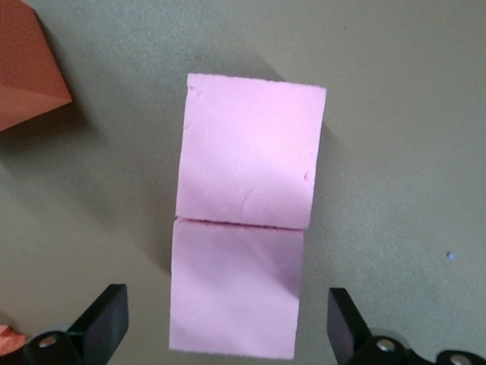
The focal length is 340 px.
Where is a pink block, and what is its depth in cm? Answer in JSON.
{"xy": [251, 133], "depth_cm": 14.8}
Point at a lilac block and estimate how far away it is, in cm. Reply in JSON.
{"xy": [235, 273], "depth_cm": 15.5}
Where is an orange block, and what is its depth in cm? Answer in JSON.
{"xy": [2, 337], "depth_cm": 21.3}
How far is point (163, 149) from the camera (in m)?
0.21
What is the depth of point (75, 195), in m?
0.21
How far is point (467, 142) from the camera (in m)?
0.21
